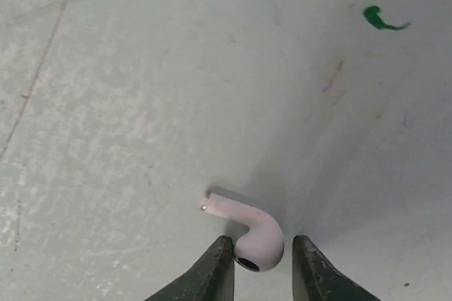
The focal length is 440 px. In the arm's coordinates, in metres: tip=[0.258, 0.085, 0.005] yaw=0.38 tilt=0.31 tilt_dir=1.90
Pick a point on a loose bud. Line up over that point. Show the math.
Loose bud: pixel (251, 231)
Going straight down, the gripper lands at: (261, 244)
Gap right in the image ≈ -0.003 m
Gap up in the image ≈ 0.006 m
Image right, in the arm's axes = (cos(yaw), sin(yaw)) = (cos(0.38), sin(0.38)) = (0.929, 0.371)
Image up, in the arm's axes = (-sin(yaw), cos(yaw)) = (-0.371, 0.929)
Move = gap right * image right + gap up * image up = -0.003 * (0.929, 0.371) + 0.006 * (-0.371, 0.929) = (-0.005, 0.004) m
Goal = tip + move = (0.258, 0.085) + (-0.005, 0.004) = (0.253, 0.089) m
Distance to move = sqrt((-0.005)^2 + 0.004^2) = 0.006 m
Lined up to begin with (within 0.02 m)? 0.006 < 0.02, so yes
